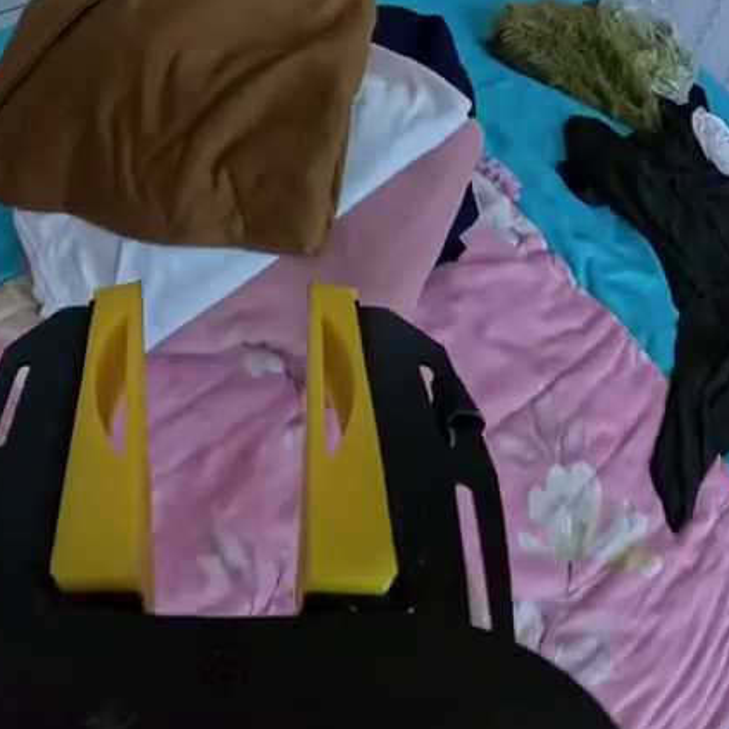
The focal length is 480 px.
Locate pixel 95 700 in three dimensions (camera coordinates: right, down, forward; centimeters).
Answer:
(-2.6, 3.8, 4.1)

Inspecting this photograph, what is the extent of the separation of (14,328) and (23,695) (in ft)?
1.20

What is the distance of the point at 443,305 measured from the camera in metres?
0.40

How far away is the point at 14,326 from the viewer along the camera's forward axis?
1.013 feet

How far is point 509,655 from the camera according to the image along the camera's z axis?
56mm

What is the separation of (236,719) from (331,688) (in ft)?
0.04

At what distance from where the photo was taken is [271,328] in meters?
0.33

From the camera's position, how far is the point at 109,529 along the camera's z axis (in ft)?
0.20

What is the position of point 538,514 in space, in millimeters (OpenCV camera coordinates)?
(129, 109, 346)

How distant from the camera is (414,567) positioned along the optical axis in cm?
6.9

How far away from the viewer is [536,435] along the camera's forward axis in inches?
14.67

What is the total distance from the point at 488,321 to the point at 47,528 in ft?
1.24

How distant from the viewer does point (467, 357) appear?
1.250 feet

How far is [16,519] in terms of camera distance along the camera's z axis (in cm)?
5.8

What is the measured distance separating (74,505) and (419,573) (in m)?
0.05

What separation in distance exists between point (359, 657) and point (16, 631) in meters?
0.04

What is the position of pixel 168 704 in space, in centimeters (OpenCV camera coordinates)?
(-1.8, 3.8, 4.3)

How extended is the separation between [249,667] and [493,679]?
1.14 inches
